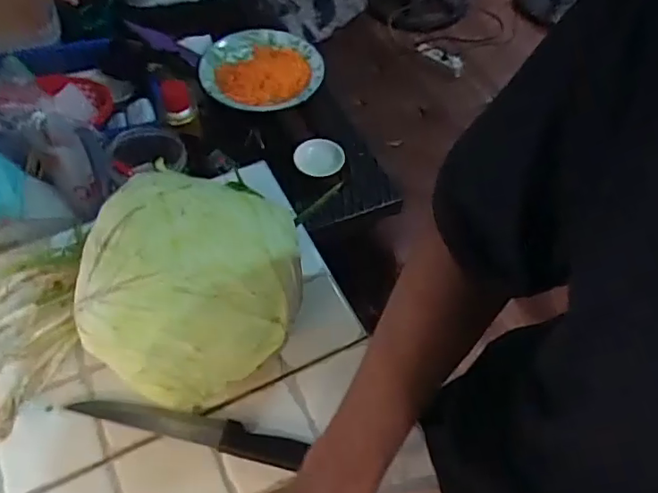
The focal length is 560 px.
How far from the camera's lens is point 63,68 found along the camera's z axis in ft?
3.02

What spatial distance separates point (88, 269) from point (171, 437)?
0.516ft

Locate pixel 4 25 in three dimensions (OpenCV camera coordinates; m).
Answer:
(-0.485, -0.331, 0.844)

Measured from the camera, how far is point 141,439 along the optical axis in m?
0.47

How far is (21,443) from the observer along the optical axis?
0.47 m

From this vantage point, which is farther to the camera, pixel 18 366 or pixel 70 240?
pixel 70 240

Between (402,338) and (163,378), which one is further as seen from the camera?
(163,378)

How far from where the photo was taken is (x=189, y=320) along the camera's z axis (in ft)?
1.37

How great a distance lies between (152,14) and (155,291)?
861mm

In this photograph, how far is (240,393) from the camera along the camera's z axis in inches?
19.80

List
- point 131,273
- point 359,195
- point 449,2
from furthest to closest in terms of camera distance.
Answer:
1. point 449,2
2. point 359,195
3. point 131,273

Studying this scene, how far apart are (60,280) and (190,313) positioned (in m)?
0.20

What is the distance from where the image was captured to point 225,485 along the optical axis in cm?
45.8

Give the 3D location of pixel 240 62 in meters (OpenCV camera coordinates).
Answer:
(-0.153, -0.316, 0.970)

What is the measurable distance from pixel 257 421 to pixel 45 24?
0.70 meters

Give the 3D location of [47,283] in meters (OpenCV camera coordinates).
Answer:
(-0.267, 0.035, 0.535)

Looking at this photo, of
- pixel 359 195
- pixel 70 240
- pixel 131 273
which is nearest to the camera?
pixel 131 273

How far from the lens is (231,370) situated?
43.9 centimetres

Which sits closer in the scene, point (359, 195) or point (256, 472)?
point (256, 472)

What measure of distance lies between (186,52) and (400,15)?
1307 millimetres

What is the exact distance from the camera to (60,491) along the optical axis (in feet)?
1.49

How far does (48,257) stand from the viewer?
52.8cm

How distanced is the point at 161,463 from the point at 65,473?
0.250ft
